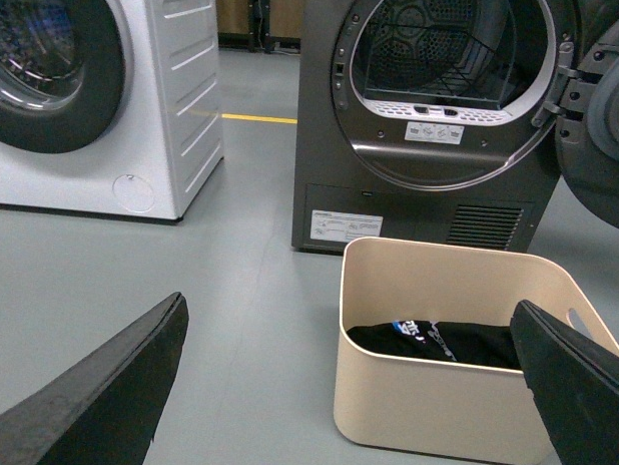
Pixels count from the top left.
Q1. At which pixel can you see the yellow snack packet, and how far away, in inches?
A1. not in the image

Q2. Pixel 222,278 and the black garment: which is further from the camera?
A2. pixel 222,278

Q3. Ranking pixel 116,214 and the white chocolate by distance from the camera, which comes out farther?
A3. not in view

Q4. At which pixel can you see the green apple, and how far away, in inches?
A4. not found

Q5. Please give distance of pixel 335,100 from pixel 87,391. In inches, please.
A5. 32.8

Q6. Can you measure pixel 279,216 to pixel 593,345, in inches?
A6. 44.8

